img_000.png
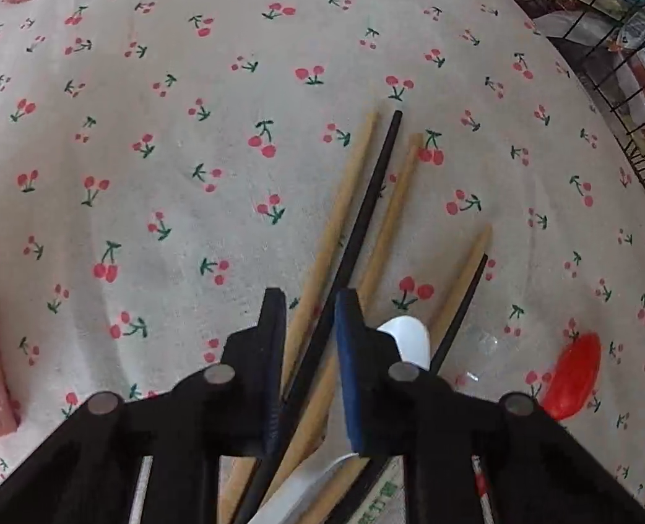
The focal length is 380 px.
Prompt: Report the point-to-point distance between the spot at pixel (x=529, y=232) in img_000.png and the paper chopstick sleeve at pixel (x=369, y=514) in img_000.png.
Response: 5.6 inches

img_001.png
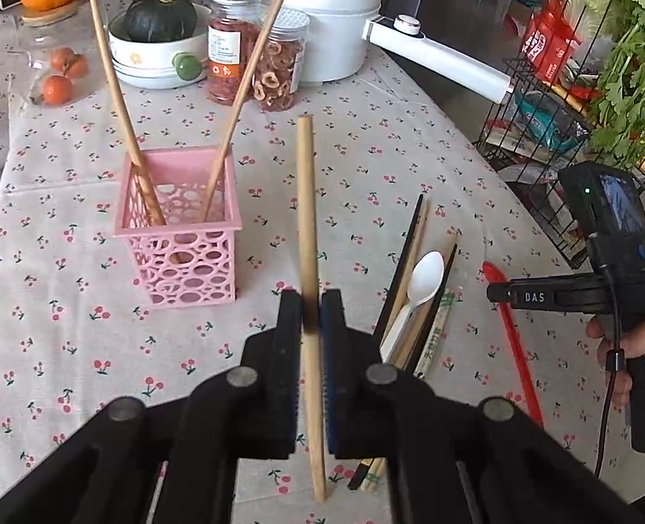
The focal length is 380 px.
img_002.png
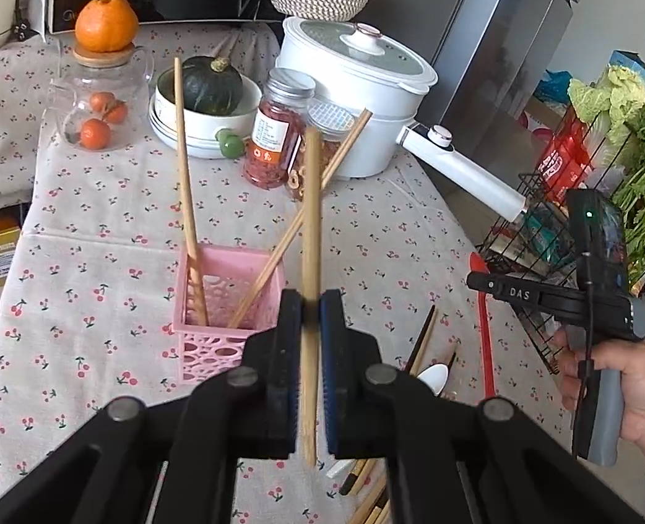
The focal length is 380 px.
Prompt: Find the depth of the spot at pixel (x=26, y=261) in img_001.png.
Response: 10.4 inches.

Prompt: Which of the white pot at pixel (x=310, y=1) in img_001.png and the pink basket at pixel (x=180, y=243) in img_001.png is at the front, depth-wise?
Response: The closer one is the pink basket.

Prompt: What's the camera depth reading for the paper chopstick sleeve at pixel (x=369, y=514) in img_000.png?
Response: About 5.1 inches from the camera.

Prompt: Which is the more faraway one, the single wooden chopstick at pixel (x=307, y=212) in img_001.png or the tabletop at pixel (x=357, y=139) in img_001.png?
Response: The tabletop.

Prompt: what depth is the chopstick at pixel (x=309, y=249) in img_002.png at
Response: 5.3 inches, roughly.

